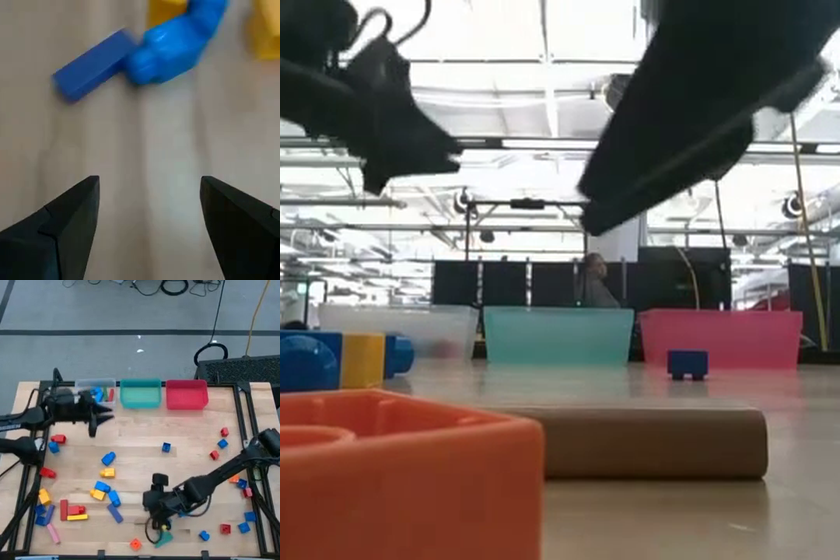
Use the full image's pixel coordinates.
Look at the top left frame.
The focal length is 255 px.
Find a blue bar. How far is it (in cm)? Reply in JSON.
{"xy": [94, 67], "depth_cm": 19.7}
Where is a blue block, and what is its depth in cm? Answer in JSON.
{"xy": [176, 46], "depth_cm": 18.8}
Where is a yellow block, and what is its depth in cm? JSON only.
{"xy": [278, 30], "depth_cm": 19.3}
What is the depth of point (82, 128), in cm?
19.8
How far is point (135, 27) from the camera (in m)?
0.231
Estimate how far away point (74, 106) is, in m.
0.204
